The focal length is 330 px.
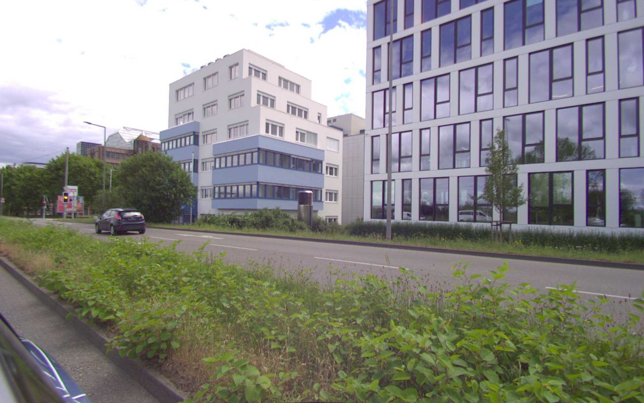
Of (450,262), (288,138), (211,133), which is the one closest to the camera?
(450,262)

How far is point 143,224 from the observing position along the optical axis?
18.0 meters

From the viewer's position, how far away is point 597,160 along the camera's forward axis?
1772 centimetres

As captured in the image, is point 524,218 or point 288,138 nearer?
point 524,218

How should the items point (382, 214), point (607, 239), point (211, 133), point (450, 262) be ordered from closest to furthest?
point (450, 262)
point (607, 239)
point (382, 214)
point (211, 133)

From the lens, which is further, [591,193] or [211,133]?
[211,133]

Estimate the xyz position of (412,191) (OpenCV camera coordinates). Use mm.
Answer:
(6930, -609, 24352)

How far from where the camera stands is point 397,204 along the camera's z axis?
988 inches

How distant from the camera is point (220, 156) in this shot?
136 ft

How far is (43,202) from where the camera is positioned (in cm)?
7264

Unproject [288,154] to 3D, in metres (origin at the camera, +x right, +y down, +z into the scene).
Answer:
(-3.43, -5.38, 40.30)

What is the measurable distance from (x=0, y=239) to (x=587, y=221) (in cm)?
2632

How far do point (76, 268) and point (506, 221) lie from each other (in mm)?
17333

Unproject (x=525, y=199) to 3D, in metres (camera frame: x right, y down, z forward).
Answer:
(12.27, -0.04, 19.75)

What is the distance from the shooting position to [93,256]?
745 cm

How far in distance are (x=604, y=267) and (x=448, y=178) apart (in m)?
15.0

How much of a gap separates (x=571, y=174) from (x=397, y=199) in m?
10.5

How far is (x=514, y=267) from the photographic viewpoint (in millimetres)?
8197

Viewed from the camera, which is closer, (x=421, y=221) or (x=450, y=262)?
(x=450, y=262)

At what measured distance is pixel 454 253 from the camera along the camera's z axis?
34.9 ft

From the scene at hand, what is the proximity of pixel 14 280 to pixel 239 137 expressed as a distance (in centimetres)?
3547

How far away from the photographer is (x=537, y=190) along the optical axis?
1975 centimetres

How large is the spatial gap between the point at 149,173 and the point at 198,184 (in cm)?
1949
